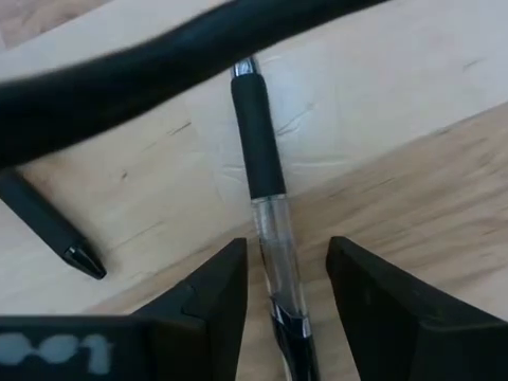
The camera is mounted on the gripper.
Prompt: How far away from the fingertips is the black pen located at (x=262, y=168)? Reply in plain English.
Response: The fingertips are 2.9 centimeters from the black pen located at (x=262, y=168).

